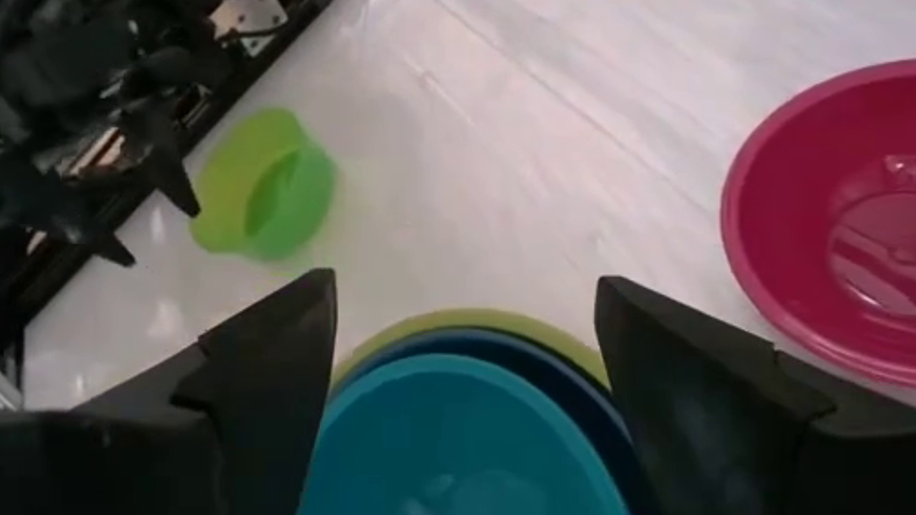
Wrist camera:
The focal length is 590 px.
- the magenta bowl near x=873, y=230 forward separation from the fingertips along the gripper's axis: 11.6 cm
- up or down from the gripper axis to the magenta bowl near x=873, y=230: down
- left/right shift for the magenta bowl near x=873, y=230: 17.2 cm to the right
